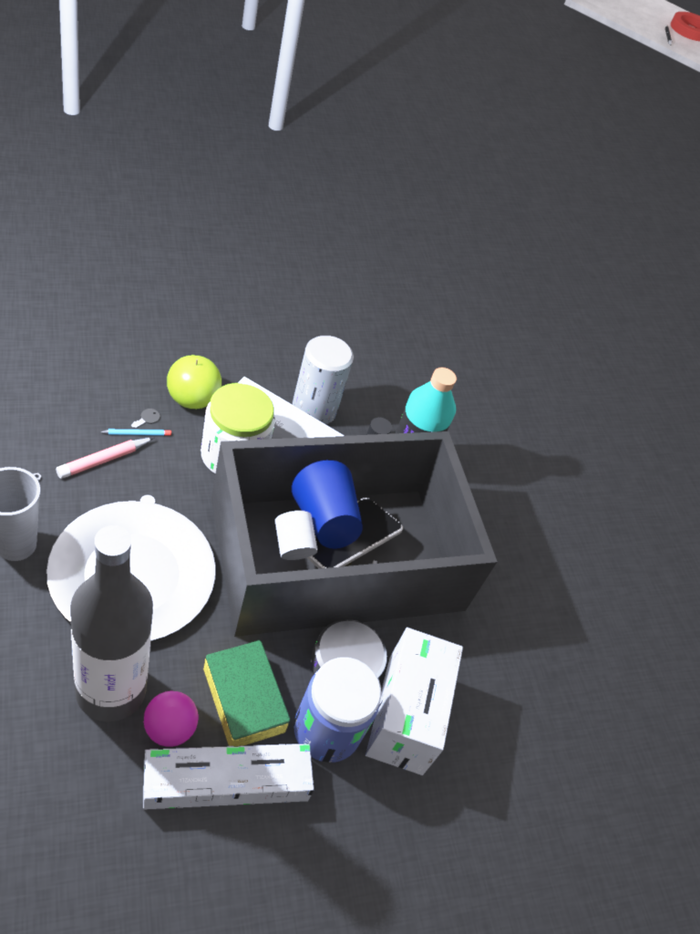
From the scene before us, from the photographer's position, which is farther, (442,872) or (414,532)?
(414,532)

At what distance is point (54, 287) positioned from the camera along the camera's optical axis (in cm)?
133.5

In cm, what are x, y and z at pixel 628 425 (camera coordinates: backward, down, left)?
(-142.1, -6.6, -44.6)

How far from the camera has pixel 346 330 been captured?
141.5cm

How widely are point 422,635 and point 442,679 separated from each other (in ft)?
0.182

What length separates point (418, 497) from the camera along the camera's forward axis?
123.4cm

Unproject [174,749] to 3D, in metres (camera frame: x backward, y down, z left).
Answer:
(-0.917, 0.292, 0.181)

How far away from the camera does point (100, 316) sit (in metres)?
1.320

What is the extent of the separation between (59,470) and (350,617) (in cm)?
41.0

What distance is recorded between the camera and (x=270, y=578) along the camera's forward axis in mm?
967

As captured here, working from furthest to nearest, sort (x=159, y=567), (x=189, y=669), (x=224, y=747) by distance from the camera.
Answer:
(x=159, y=567) → (x=189, y=669) → (x=224, y=747)

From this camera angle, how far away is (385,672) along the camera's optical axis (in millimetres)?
1061

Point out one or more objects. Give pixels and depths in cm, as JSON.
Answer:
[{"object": "marker", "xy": [100, 457], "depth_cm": 114.7}, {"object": "box", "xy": [227, 775], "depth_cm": 91.2}]

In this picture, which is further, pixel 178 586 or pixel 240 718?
pixel 178 586

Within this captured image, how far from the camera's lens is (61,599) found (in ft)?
3.328

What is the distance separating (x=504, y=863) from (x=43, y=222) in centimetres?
114.7

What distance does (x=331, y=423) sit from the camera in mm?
1287

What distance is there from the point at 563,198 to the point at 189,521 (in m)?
1.113
